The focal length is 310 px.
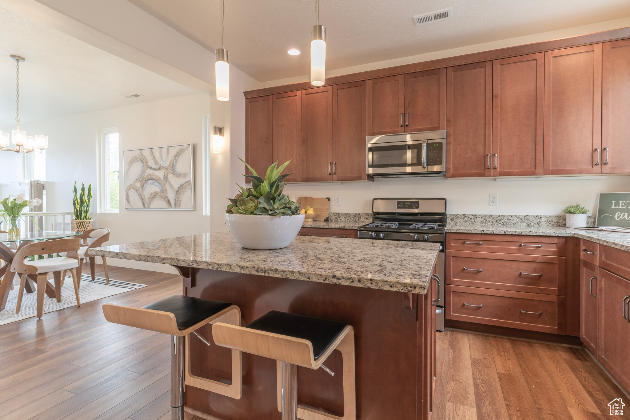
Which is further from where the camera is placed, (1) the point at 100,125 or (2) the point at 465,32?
(1) the point at 100,125

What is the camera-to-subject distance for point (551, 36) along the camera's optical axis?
9.25 ft

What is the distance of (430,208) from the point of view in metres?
3.21

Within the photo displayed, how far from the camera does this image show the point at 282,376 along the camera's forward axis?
1039 millimetres

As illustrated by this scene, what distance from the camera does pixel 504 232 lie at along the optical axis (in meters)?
2.49

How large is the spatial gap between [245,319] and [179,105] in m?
4.24

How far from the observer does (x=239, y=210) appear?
1339 mm

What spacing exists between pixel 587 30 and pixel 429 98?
1398 millimetres

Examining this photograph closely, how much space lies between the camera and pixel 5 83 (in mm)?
4148

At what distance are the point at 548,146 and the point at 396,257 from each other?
226 centimetres

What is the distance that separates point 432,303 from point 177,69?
9.62 ft

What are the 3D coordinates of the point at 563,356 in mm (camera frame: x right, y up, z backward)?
(1774, -1048, -2240)

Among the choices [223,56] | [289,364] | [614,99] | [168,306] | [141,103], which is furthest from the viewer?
[141,103]

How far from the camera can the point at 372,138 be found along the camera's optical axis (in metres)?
3.16

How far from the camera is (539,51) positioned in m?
2.62

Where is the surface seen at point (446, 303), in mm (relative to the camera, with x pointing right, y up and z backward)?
(1127, -798, -2688)

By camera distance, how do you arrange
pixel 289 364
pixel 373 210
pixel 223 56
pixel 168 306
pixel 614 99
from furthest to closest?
pixel 373 210 → pixel 614 99 → pixel 223 56 → pixel 168 306 → pixel 289 364

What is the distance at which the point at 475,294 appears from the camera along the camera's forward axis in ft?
8.55

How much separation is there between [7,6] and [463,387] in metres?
3.65

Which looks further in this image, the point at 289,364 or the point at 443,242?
the point at 443,242

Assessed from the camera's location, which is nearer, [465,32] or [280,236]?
[280,236]

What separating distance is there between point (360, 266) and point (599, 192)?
292 centimetres

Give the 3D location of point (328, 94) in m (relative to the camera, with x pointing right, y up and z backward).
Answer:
(0.15, 1.25, -3.38)
